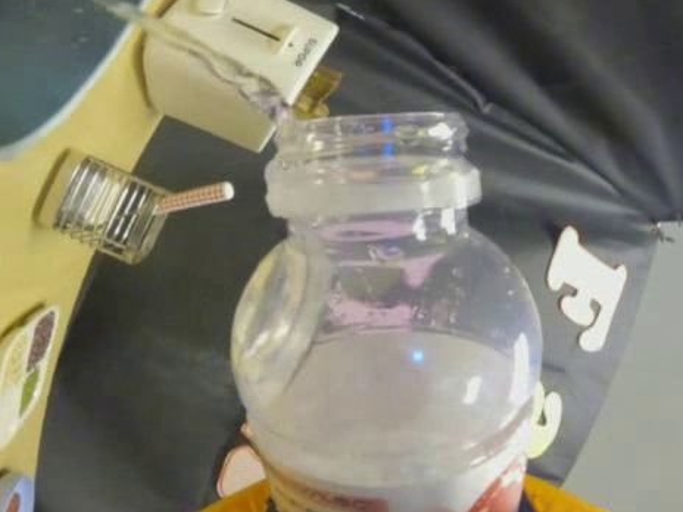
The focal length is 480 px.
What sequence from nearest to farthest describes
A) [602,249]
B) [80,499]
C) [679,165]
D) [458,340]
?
[458,340] < [80,499] < [679,165] < [602,249]

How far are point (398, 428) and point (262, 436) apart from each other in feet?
0.097

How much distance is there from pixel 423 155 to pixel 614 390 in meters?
1.571

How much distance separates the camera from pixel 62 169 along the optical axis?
323 mm

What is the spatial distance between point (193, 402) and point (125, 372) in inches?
5.13

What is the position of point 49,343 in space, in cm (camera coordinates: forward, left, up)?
(44.0, 31.6, -9.9)

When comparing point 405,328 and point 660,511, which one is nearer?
point 405,328

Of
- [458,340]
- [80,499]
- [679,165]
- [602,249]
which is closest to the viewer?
[458,340]

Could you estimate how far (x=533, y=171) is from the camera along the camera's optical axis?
3.558 ft

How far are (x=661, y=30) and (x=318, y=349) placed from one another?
912mm

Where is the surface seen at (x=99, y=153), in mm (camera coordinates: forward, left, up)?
(439, 249, 120)

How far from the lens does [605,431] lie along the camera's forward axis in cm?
127.3

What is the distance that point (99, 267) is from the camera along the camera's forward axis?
2.372ft

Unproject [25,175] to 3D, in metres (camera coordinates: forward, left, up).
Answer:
(0.281, 0.223, 0.067)

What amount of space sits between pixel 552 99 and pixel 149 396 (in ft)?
3.422

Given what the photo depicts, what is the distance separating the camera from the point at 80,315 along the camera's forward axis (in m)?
0.705

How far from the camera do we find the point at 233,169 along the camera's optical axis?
818 mm

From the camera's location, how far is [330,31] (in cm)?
40.3

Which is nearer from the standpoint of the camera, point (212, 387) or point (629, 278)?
point (212, 387)

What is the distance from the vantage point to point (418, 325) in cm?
8.2

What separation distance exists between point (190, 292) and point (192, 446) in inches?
12.18

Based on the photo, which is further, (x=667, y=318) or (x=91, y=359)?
(x=667, y=318)

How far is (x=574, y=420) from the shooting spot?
118.8cm
